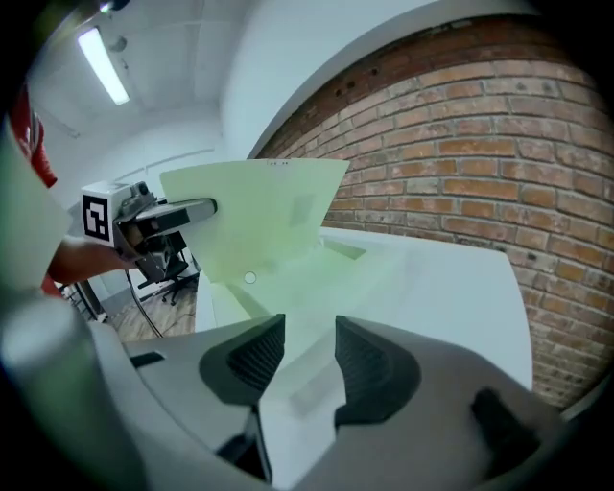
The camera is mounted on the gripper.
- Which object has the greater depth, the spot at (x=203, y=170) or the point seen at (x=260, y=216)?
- The farther one is the point seen at (x=260, y=216).
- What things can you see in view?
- I can see a pale green sheet or folder, a white table, a brick wall, a ceiling light, an office chair, another gripper with a black-and-white tag, and my own gripper.
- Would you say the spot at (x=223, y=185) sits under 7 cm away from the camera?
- No
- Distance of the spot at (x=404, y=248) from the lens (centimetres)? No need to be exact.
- Somewhere near 36 cm.
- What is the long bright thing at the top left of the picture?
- A ceiling light.
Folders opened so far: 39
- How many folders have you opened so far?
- I have opened 39 folders so far.
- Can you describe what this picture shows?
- A pale green, translucent sheet or folder is held up by a gripper on the left above a white table, with my own gripper's jaws in front and a brick wall behind.
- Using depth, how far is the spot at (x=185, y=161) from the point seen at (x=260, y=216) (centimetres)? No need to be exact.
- That's roughly 309 cm.
